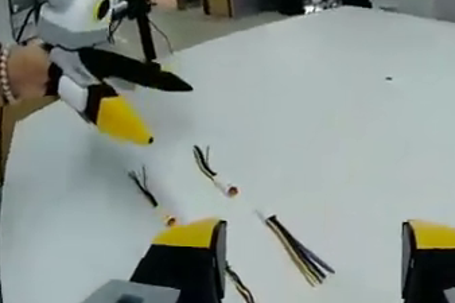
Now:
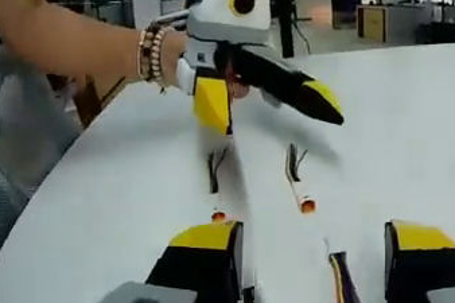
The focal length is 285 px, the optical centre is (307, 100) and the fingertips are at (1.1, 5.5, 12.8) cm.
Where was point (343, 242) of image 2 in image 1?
[271, 209]
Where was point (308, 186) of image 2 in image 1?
[225, 176]
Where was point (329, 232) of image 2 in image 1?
[257, 206]
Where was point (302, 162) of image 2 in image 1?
[209, 157]
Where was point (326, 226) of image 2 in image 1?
[254, 203]
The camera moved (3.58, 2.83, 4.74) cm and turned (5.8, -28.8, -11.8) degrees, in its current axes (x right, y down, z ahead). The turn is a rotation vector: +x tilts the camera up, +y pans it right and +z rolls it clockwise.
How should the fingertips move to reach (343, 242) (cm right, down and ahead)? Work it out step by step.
Same point in image 1: (271, 209)
Lens distortion: too large to triangulate
Estimated depth ≈ 15.8 cm
Right of the camera ≈ 2.2 cm
Down from the camera ≈ 8.7 cm
From the fingertips = (right, down, depth) - fingertips = (2.2, 8.7, 15.8) - (1.1, 5.5, 12.8) = (1.1, 3.2, 3.0) cm
Between the fingers? no
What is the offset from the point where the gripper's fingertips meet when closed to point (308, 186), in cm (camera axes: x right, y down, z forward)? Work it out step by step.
Same point in image 1: (225, 176)
Lens distortion: too large to triangulate
Estimated depth ≈ 21.5 cm
Right of the camera ≈ 0.1 cm
Down from the camera ≈ 6.7 cm
From the fingertips = (right, down, depth) - fingertips = (0.1, 6.7, 21.5) - (1.1, 5.5, 12.8) = (-1.0, 1.2, 8.7) cm
Between the fingers? no
